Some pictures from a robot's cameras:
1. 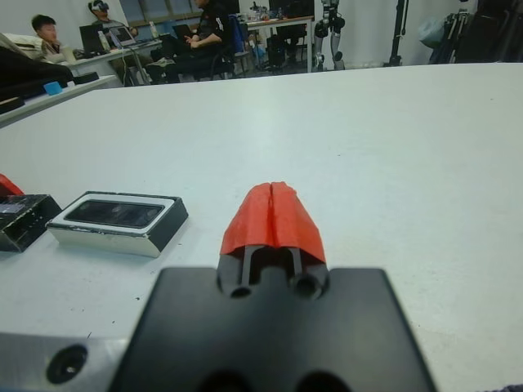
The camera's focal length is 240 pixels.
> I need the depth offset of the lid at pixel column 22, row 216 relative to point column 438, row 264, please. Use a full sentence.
The lid at pixel column 22, row 216 sits deeper in the scene than point column 438, row 264, by 6.9 cm.
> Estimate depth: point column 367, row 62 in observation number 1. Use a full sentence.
The distance between the lens and point column 367, row 62 in observation number 1 is 239.4 cm.
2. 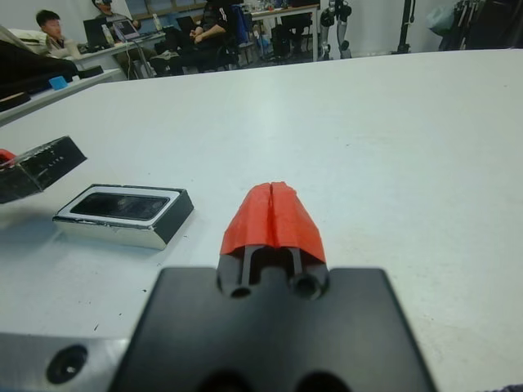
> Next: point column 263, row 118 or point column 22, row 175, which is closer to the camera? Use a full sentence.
Out of point column 263, row 118 and point column 22, row 175, closest to the camera is point column 22, row 175.
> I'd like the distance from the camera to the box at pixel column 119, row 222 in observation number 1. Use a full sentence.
The box at pixel column 119, row 222 in observation number 1 sits 18.7 cm from the camera.
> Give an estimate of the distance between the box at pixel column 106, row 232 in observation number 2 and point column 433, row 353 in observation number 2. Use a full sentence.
The vector from the box at pixel column 106, row 232 in observation number 2 to point column 433, row 353 in observation number 2 has a length of 21.8 cm.
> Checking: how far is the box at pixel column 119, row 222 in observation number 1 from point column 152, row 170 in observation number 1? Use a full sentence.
The 3D distance between the box at pixel column 119, row 222 in observation number 1 and point column 152, row 170 in observation number 1 comes to 11.7 cm.
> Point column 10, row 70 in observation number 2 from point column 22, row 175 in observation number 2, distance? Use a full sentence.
distance from point column 10, row 70 in observation number 2 to point column 22, row 175 in observation number 2 is roughly 85.4 cm
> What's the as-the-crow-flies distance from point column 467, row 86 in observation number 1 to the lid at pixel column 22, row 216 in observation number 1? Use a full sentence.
Between point column 467, row 86 in observation number 1 and the lid at pixel column 22, row 216 in observation number 1, the distance is 55.7 cm.
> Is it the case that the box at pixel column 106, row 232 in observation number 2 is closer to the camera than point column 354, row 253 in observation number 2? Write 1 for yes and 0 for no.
0
